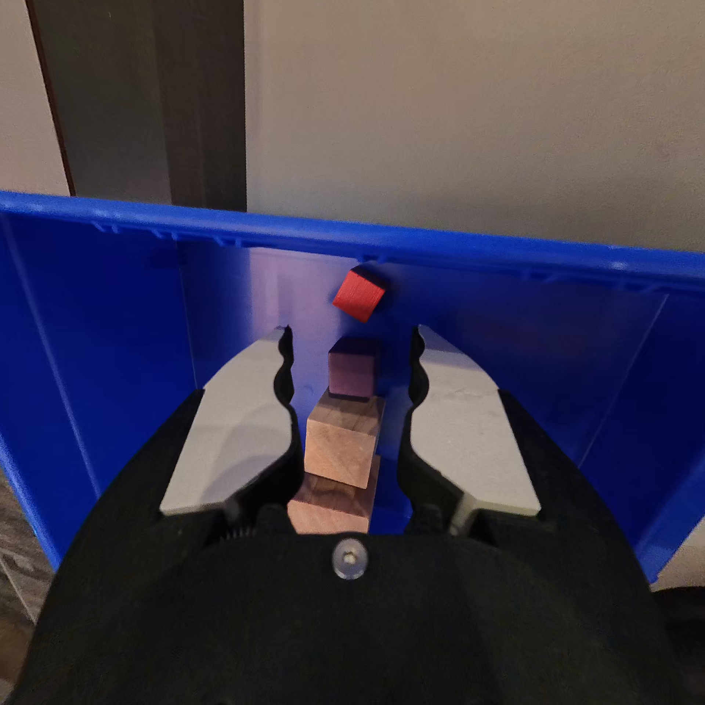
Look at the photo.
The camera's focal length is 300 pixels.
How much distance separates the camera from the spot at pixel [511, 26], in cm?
roughly 11.8 cm
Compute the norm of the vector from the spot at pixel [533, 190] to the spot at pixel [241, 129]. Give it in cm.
roughly 14.8 cm
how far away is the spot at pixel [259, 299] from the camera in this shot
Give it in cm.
roughly 18.4 cm
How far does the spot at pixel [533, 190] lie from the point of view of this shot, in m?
roughly 0.136 m
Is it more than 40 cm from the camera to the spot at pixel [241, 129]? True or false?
false
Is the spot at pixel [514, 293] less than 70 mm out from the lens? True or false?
false
